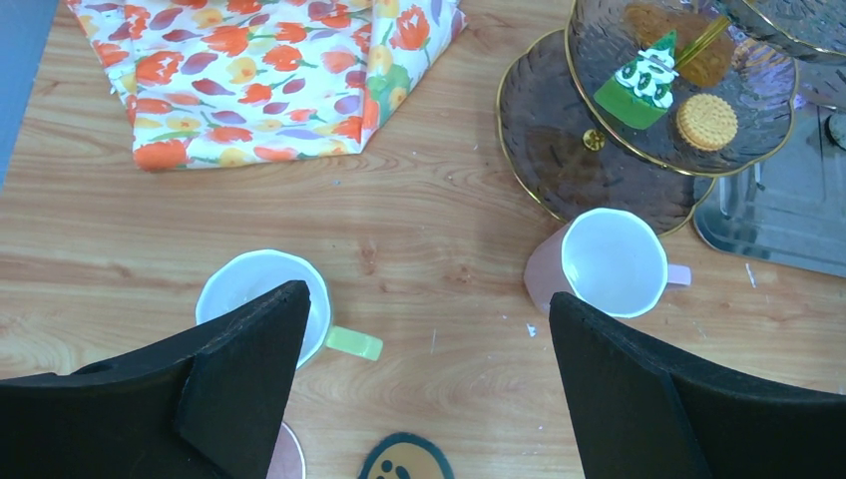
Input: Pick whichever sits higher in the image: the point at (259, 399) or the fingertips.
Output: The fingertips.
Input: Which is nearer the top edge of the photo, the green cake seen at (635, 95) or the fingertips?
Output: The green cake seen at (635, 95).
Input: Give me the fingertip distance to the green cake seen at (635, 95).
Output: 255 mm.
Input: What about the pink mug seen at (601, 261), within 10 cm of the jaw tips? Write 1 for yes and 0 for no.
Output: 0
